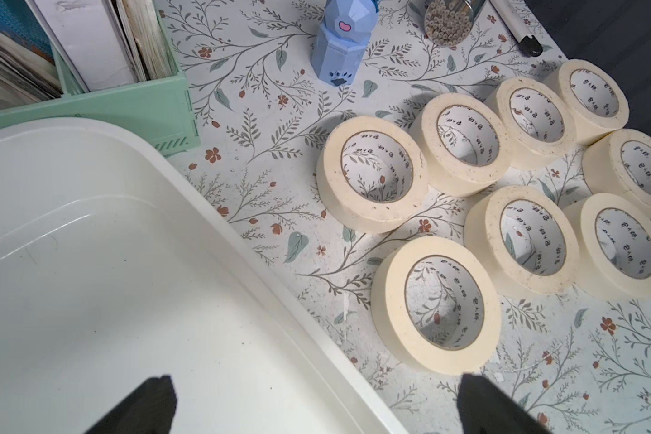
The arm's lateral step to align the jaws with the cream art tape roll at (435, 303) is 12.7 centimeters right.
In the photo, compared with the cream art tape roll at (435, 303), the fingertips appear lower.
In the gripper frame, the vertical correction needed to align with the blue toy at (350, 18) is 11.9 centimeters up.
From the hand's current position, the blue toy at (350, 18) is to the right.
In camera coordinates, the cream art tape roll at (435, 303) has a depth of 31.6 centimeters.
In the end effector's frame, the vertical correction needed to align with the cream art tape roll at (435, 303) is 12.8 centimeters down.
